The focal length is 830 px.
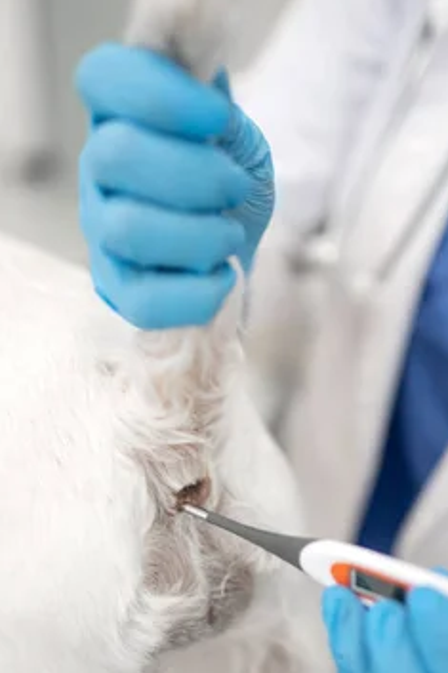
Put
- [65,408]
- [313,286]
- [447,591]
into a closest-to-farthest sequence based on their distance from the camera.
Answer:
[447,591] < [65,408] < [313,286]

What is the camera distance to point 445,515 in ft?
2.38

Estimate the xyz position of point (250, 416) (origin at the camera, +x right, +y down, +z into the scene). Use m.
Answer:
(0.02, 0.05, 0.51)

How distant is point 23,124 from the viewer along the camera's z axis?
216cm

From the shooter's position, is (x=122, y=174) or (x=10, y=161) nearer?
(x=122, y=174)

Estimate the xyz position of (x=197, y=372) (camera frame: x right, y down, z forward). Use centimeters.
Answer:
(-1, 2, 44)

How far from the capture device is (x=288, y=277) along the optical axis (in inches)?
40.9

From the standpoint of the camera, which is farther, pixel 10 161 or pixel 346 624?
pixel 10 161

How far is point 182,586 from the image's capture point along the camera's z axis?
46 centimetres

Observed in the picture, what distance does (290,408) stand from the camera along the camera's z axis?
3.63 ft

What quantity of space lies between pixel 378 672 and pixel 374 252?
0.51m

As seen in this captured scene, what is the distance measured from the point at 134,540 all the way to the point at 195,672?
246 millimetres

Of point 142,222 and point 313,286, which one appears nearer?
point 142,222

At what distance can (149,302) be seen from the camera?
0.41 meters

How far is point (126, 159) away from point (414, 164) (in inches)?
18.9

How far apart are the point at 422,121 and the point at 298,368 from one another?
1.32 ft

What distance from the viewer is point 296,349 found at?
3.69ft

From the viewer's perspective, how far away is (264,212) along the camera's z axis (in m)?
0.49

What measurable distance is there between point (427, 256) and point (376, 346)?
0.33 feet

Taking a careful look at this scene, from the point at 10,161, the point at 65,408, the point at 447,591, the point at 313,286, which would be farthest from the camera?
the point at 10,161

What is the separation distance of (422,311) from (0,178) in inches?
63.0

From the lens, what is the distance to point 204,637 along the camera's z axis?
496 millimetres

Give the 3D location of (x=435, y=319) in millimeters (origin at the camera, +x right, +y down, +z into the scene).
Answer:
(196, -15, 771)
